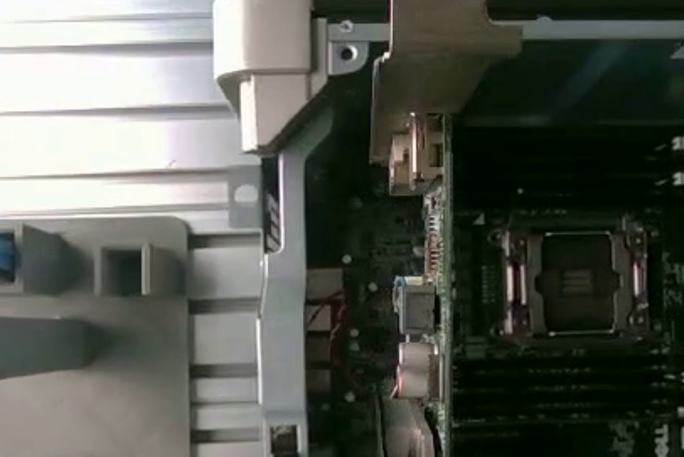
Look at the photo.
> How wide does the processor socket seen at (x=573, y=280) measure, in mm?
Looks like 83 mm.
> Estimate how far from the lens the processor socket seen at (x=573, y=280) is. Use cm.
Roughly 39.2 cm from the viewpoint.
